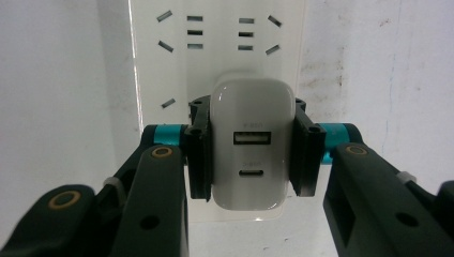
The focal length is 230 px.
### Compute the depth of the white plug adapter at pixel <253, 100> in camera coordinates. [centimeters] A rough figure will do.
9

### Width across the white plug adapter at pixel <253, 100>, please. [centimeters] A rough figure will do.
3

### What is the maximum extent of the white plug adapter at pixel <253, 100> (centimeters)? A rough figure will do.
5

